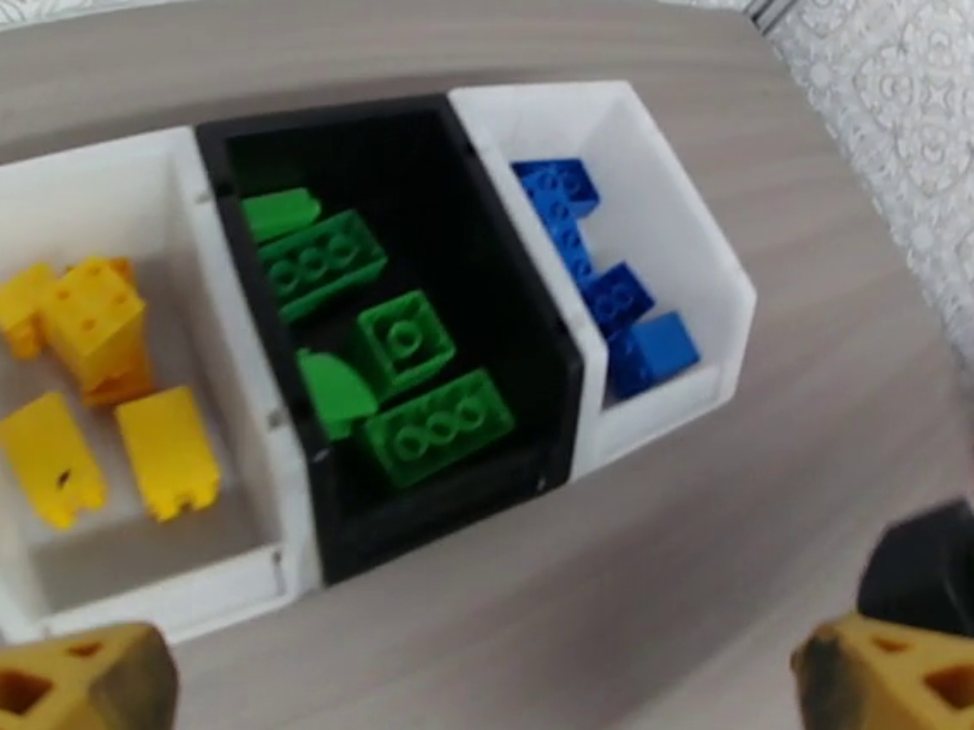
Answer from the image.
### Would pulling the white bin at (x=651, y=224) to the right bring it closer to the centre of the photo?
no

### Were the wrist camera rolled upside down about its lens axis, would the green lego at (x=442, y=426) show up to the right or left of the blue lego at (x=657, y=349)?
right

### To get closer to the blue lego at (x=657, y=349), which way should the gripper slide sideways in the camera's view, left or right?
right

